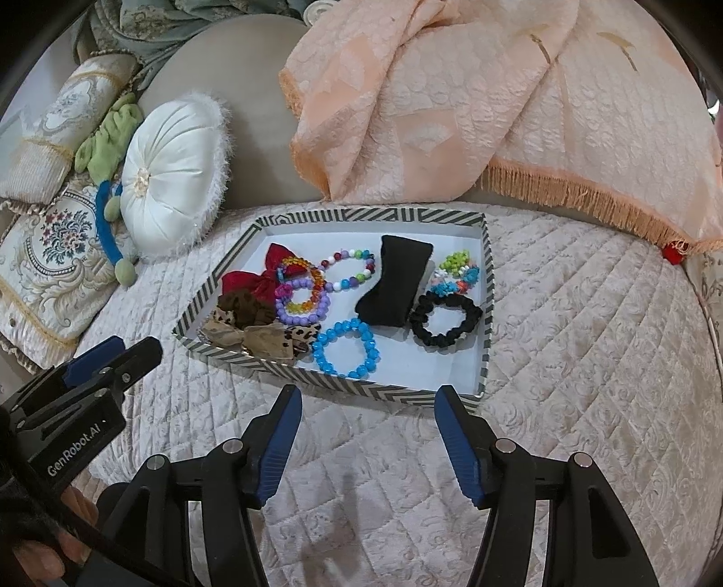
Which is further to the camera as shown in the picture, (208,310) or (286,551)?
(208,310)

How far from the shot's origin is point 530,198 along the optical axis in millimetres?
311

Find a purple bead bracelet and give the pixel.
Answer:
[302,303]

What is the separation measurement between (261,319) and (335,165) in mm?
288

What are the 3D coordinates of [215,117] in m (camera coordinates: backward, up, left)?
(-0.374, 0.393, 0.287)

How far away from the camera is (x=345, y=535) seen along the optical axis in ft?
0.499

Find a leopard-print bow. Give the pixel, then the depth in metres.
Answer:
(267, 337), 0.245 metres

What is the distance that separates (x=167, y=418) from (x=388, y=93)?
0.507 metres

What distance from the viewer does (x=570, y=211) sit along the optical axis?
30.6 cm

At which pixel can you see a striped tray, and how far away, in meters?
(371, 217), 0.343 meters

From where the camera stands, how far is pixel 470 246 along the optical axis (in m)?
0.308

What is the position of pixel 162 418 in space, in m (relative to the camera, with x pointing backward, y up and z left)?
(-0.239, -0.110, 0.226)

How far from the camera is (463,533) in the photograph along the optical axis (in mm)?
138

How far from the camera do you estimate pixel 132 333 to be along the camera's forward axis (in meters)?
0.351

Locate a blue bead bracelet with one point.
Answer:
[346,348]

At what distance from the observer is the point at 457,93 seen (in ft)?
0.844

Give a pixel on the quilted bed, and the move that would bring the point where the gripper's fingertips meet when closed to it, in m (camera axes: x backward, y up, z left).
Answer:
[588,361], offset (-0.062, -0.001, -0.203)

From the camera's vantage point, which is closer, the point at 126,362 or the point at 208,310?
the point at 126,362

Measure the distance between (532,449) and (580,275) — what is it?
212 mm

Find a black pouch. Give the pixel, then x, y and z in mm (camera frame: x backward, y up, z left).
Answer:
[396,282], at (-252, 35, -30)

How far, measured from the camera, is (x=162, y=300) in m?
0.392

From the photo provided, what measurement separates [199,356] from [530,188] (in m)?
0.478

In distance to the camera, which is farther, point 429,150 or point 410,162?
point 410,162
